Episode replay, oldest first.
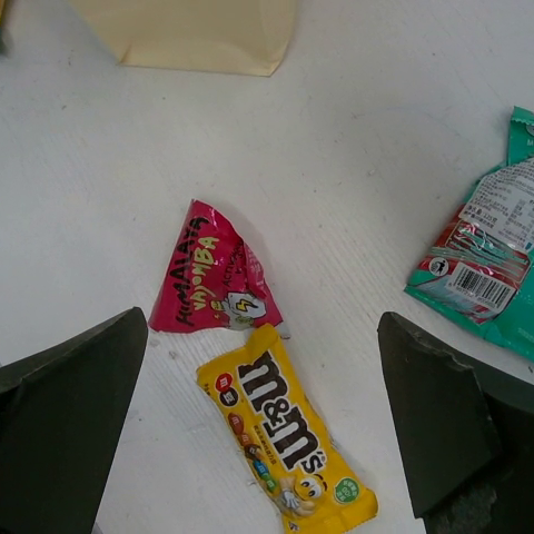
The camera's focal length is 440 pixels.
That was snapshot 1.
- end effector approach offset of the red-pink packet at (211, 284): 81 mm.
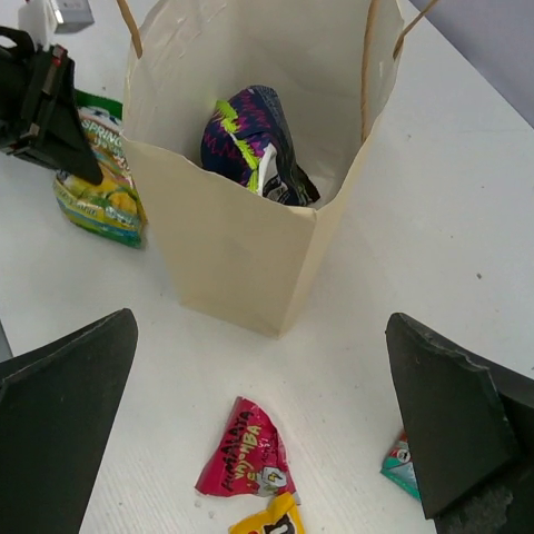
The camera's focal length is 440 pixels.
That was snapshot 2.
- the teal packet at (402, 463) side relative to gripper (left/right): Right.
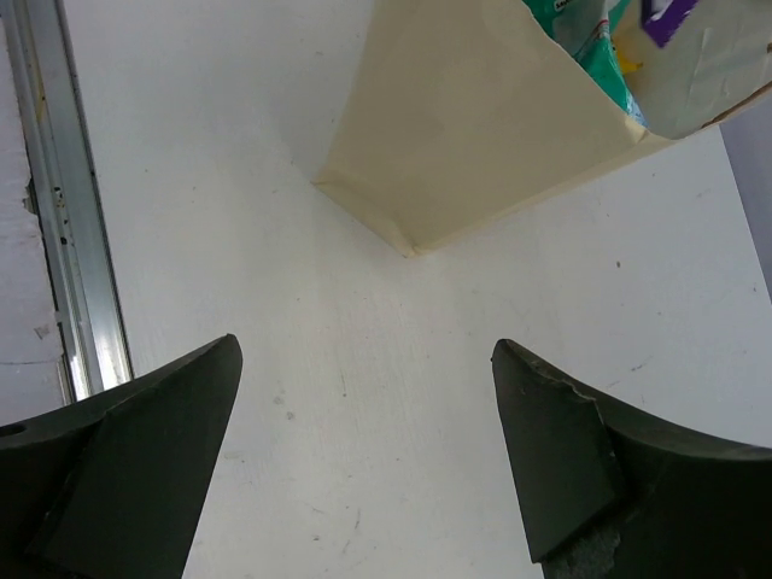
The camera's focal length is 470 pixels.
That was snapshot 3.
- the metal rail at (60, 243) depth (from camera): 357 mm.
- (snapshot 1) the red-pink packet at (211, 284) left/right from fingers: Left by 35 mm.
